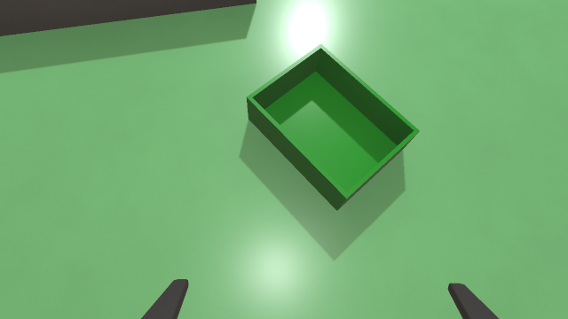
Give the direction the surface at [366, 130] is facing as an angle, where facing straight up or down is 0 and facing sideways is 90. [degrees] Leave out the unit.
0
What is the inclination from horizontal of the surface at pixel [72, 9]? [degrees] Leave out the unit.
90
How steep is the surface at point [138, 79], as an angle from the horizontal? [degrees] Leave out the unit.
0
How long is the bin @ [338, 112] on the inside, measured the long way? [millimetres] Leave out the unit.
68
